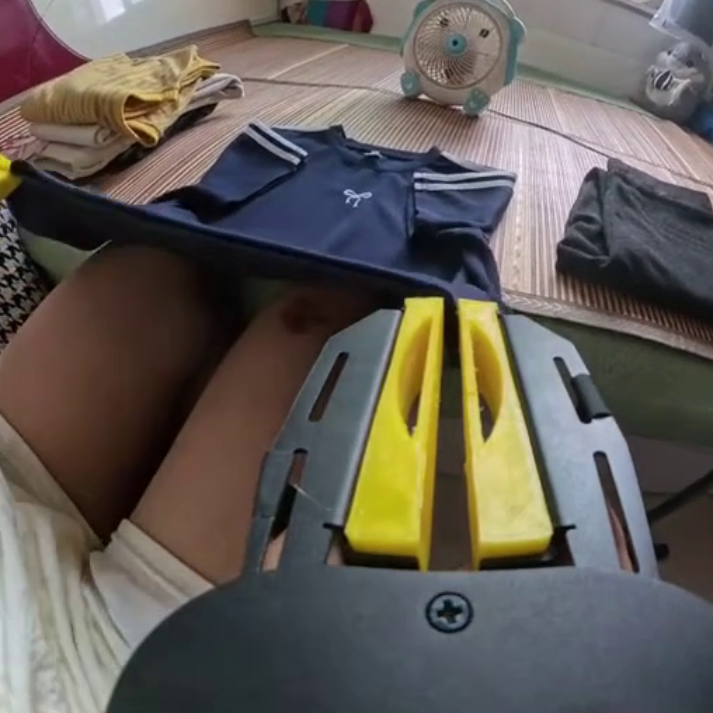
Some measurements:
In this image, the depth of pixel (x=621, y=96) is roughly 1430 mm.
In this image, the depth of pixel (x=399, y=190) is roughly 632 mm.
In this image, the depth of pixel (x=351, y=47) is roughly 1460 mm.
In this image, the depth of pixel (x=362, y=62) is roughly 1253 mm.
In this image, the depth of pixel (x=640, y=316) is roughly 443 mm.
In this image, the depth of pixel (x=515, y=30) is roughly 732 mm.
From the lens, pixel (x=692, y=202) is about 547 mm away.
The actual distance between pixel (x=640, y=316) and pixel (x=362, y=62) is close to 1395 mm.
